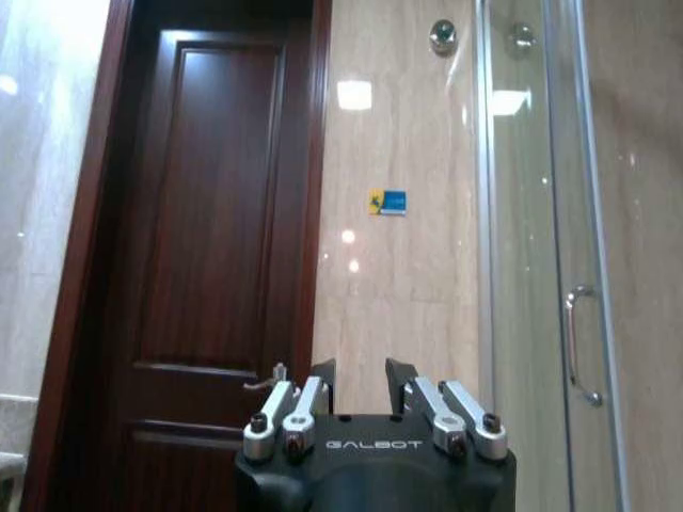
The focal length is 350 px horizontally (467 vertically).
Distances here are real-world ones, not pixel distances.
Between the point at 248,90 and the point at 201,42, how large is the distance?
0.266 m

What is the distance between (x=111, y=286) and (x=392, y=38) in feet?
3.922

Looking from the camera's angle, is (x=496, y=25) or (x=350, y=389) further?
(x=496, y=25)

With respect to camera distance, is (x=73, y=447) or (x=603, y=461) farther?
(x=73, y=447)

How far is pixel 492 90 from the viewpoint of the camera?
3.803 feet

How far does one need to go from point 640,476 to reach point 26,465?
5.778 ft

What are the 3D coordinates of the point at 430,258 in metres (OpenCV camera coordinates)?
(0.269, -0.007, 1.093)

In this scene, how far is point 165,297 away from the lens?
119.7 cm

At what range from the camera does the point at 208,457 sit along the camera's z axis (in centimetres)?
109.2

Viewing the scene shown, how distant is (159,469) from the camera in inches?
42.91

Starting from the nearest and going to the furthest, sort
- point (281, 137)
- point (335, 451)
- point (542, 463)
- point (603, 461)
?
point (335, 451), point (603, 461), point (542, 463), point (281, 137)

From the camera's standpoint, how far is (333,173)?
1156 mm

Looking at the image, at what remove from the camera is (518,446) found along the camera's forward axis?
0.939m

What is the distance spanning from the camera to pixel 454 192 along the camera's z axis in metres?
1.132

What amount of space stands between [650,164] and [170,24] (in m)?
1.800

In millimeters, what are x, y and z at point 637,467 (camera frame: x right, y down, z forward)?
(825, 438, 968)

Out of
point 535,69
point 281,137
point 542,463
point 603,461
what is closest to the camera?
point 603,461

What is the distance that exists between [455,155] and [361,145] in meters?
0.315

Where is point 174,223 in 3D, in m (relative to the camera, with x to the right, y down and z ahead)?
(-0.618, -0.103, 1.245)

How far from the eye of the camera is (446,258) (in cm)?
109.2

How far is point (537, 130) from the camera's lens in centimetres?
110.3

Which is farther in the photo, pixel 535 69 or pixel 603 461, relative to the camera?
pixel 535 69

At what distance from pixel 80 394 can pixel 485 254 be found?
4.343 ft
